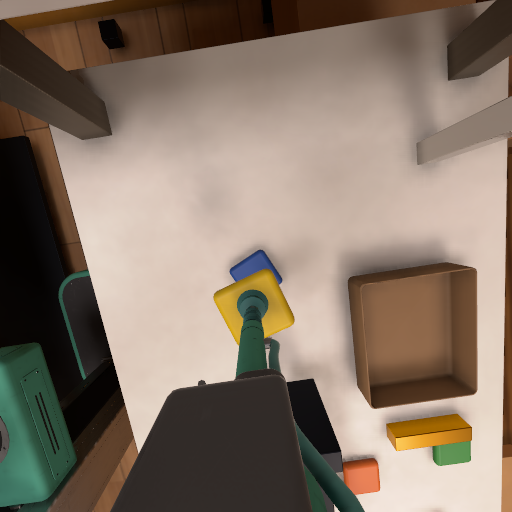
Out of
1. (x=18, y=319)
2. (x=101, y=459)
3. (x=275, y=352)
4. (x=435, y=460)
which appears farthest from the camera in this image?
(x=18, y=319)

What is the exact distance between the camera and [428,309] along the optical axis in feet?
1.276

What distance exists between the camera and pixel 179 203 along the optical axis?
0.361m

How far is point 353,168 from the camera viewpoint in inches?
13.98

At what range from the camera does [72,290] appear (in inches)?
34.44

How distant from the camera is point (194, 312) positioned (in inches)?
15.30

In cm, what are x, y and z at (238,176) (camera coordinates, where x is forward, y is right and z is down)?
(35.5, -2.9, -13.0)

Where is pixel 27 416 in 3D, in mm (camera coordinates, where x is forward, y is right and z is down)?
(408, -428, 301)

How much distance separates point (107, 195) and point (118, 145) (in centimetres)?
8.1

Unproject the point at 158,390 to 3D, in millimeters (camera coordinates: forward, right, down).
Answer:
(411, -184, 253)

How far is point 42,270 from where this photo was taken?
1.050m

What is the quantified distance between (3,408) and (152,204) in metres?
0.455

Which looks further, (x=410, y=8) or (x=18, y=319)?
(x=18, y=319)

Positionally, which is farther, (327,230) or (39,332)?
(39,332)

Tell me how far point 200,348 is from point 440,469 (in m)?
0.547

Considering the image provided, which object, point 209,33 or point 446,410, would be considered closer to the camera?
point 446,410

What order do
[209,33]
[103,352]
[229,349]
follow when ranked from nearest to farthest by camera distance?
1. [229,349]
2. [103,352]
3. [209,33]

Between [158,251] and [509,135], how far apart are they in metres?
0.484

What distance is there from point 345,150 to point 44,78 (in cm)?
39.1

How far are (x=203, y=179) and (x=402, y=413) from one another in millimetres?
571

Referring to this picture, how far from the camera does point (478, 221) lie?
14.56 inches

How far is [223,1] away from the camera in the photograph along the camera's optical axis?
0.958 m

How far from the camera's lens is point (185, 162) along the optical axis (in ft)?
1.153
